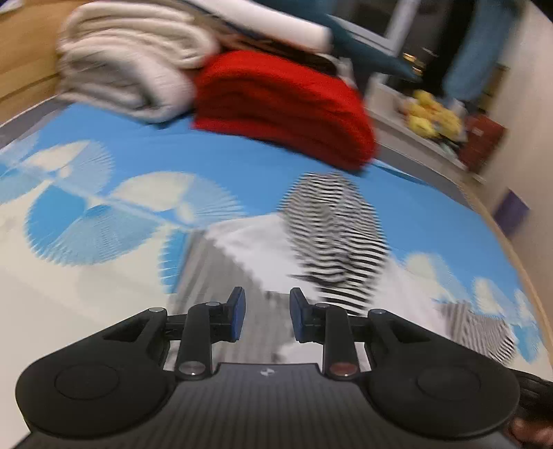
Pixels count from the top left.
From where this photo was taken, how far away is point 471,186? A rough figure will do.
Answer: It's 119 cm away.
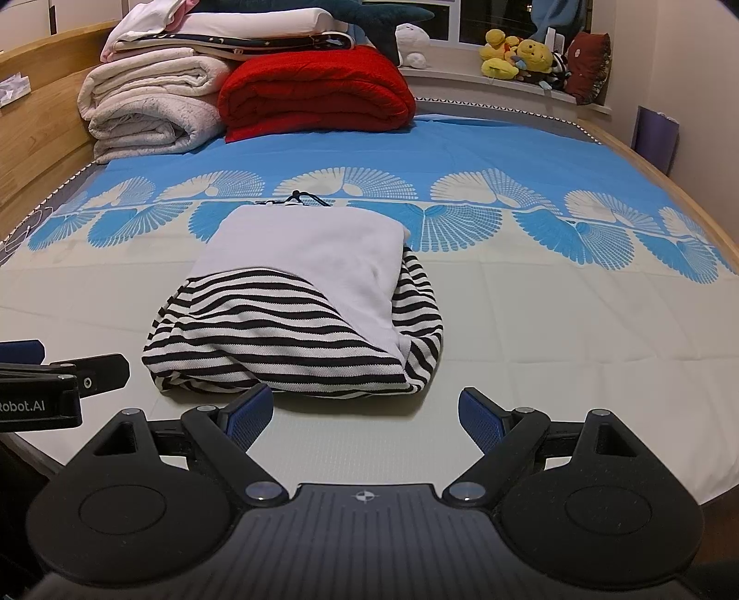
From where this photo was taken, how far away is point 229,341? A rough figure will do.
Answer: It's 29 cm away.
